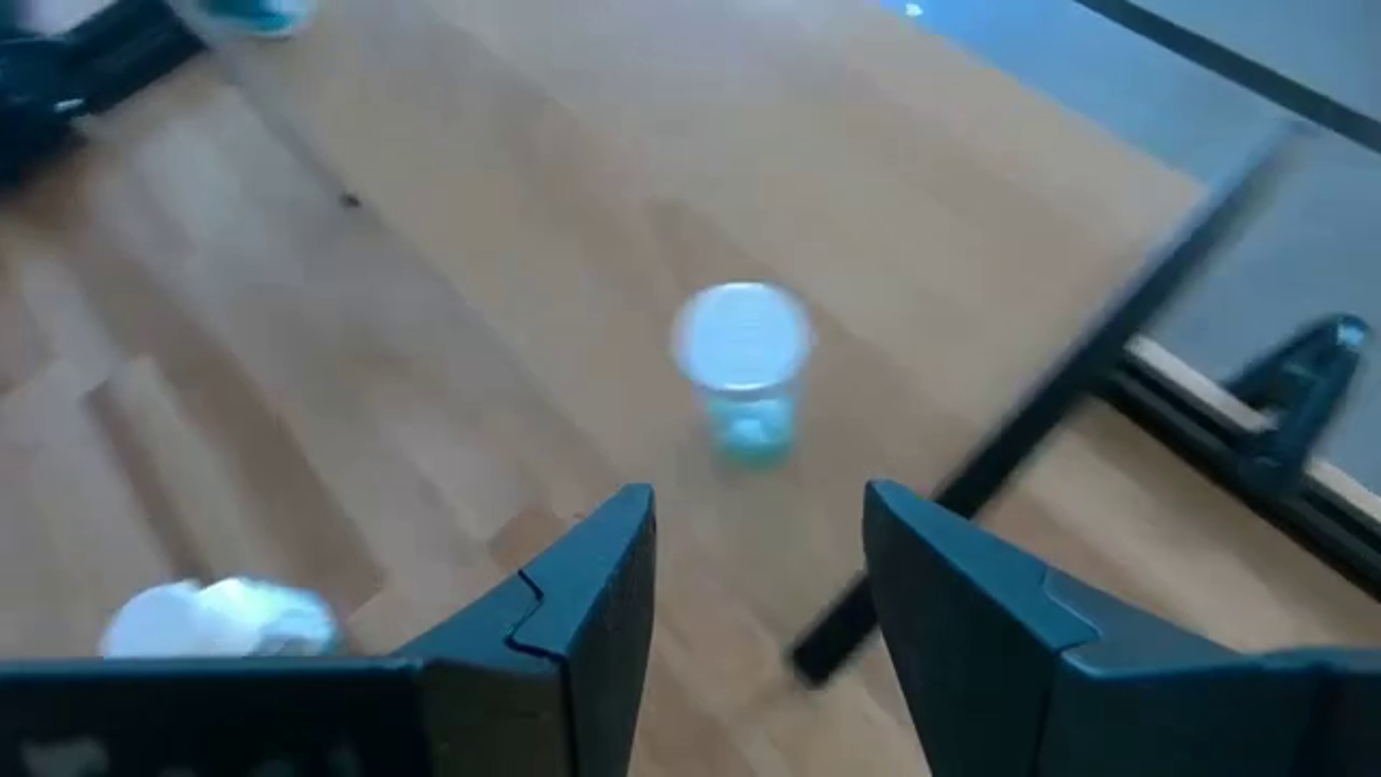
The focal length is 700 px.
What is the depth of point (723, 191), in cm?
24.4
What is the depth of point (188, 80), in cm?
51.7
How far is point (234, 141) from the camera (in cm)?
48.8
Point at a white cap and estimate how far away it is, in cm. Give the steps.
Location: (741, 337)
Edge pixels: (674, 338), (810, 338)
Apparent size = 810 − 674 = 136 px
Physical size ≈ 3.0 cm
Distance from the camera = focal length × physical size / apparent size = 700 × 3.0 / 136 = 15.4 cm
